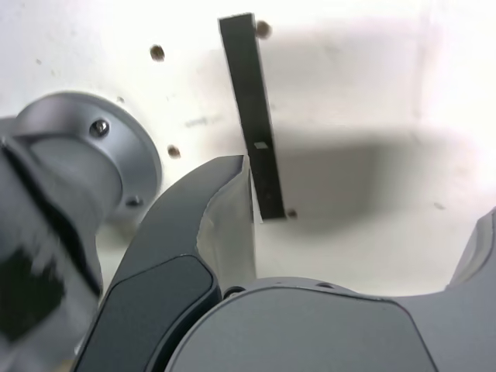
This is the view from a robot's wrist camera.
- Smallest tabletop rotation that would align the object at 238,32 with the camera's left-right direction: 79°
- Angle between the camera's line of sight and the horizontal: 56°
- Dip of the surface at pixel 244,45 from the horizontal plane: 1°
